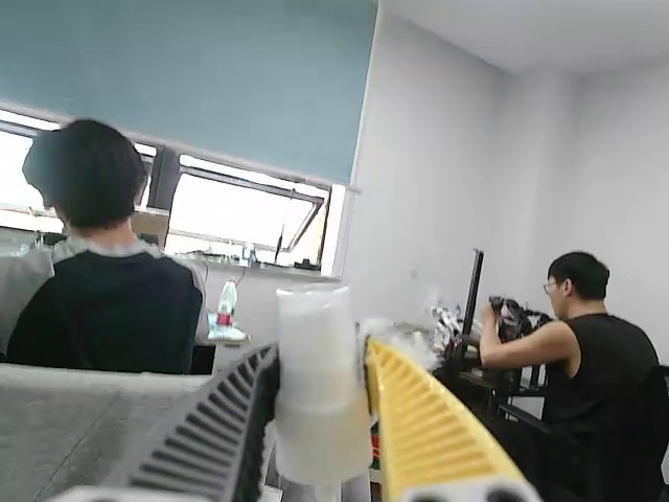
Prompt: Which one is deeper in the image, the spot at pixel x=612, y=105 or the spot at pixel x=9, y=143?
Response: the spot at pixel x=612, y=105

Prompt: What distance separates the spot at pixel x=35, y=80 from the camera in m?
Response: 2.28 m

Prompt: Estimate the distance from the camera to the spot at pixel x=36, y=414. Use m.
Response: 0.48 m

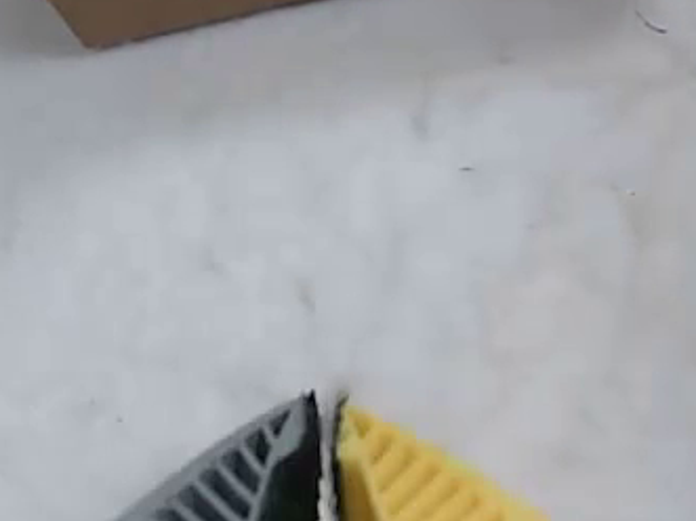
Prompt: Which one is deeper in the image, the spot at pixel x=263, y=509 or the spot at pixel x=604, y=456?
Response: the spot at pixel x=604, y=456

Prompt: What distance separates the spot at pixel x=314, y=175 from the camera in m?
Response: 0.24 m

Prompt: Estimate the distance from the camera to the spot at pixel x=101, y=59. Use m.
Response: 0.28 m

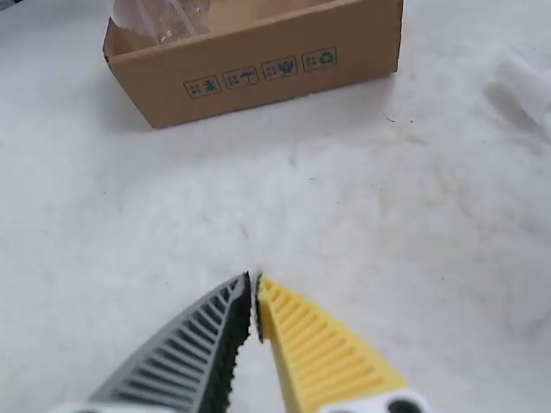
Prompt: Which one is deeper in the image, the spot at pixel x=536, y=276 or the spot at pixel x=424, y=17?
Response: the spot at pixel x=424, y=17

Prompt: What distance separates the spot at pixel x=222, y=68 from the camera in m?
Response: 0.25 m

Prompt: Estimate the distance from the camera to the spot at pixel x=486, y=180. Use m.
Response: 0.20 m

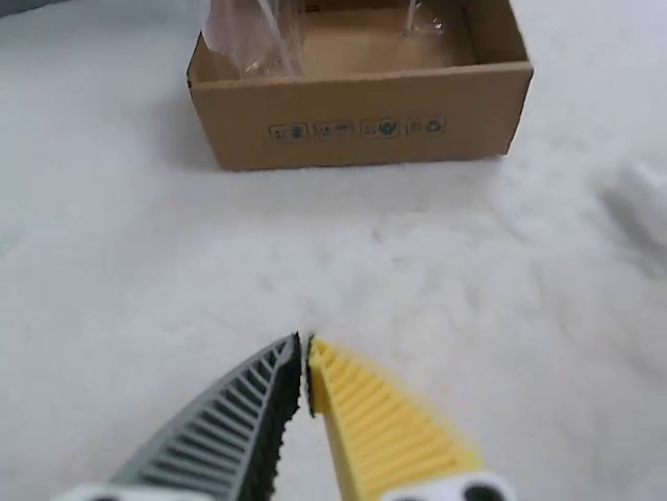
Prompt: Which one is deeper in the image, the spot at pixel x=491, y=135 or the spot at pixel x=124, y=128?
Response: the spot at pixel x=124, y=128

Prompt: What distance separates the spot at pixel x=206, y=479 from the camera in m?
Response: 0.08 m

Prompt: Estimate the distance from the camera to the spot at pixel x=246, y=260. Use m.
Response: 0.26 m

